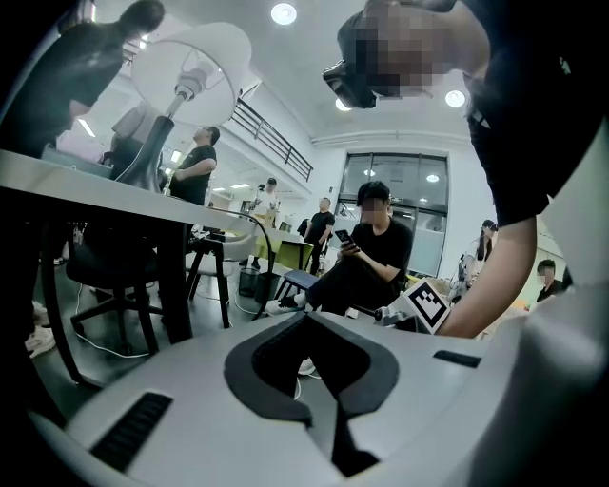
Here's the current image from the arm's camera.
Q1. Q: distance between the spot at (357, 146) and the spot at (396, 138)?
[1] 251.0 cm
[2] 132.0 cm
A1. [2]

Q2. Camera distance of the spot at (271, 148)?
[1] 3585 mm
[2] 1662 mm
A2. [1]

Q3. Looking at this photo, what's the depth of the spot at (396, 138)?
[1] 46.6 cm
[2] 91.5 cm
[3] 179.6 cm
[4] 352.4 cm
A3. [4]

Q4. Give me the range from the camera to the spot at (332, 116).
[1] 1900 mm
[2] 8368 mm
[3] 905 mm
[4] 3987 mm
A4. [4]

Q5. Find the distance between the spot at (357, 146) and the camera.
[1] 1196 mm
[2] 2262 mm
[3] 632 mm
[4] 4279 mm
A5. [4]

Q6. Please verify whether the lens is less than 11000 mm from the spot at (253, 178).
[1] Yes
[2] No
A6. [1]

